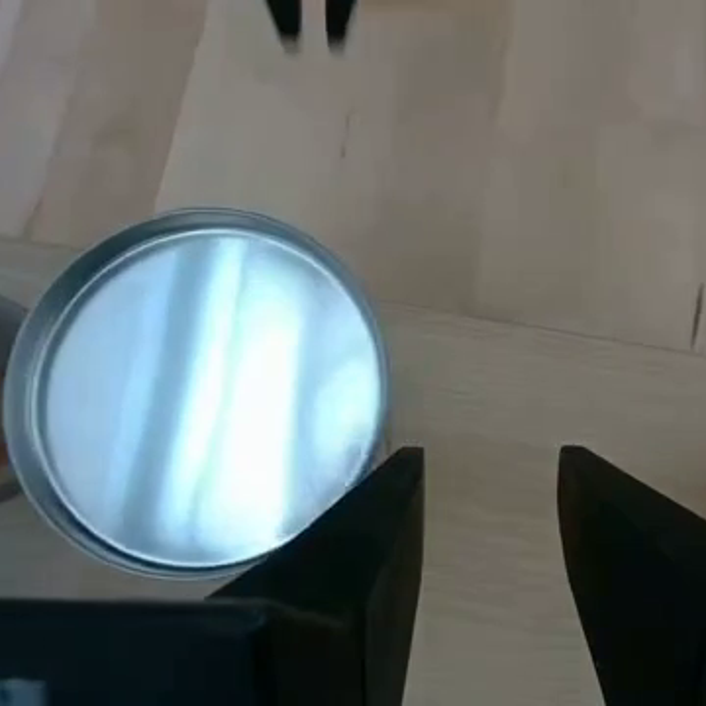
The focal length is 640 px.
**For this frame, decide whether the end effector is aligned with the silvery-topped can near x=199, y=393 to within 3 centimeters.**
No

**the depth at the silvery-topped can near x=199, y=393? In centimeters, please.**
11.7 centimeters

